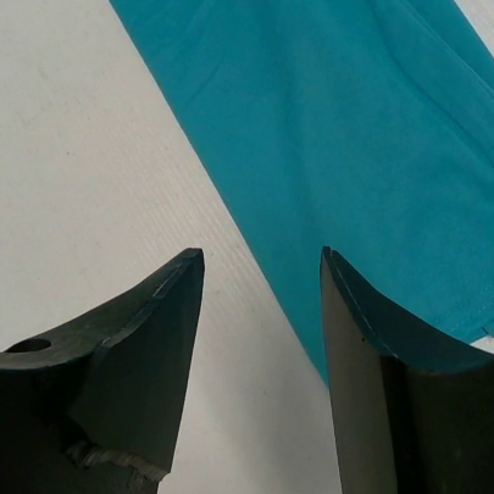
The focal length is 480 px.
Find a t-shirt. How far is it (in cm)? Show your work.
Pixel: (354, 116)
Opposite edges: (207, 170), (467, 21)
Size in pixels = √((467 − 207)² + (170 − 21)²) = 300 px
Real size ≈ 17.6 cm
Depth = focal length × real size ÷ size in pixels = 480 × 17.6 ÷ 300 = 28.2 cm
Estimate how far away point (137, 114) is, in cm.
31.5
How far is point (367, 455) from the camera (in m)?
0.07
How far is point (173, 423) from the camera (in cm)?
11.1
